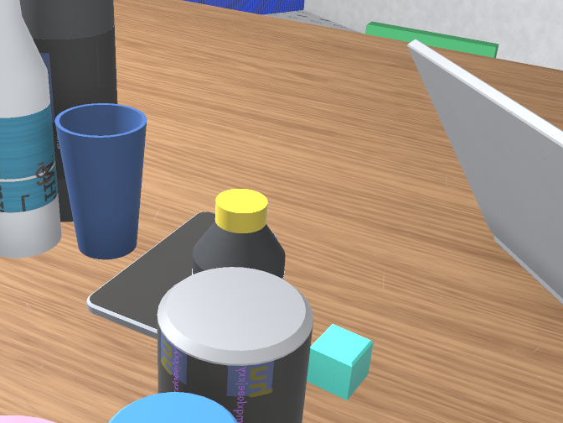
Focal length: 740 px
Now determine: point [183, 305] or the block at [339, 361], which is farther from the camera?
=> the block at [339, 361]
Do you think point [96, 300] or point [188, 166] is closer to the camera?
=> point [96, 300]
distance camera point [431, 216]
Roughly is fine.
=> roughly 675mm
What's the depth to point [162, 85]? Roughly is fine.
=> roughly 929mm
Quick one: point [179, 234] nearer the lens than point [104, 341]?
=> nope
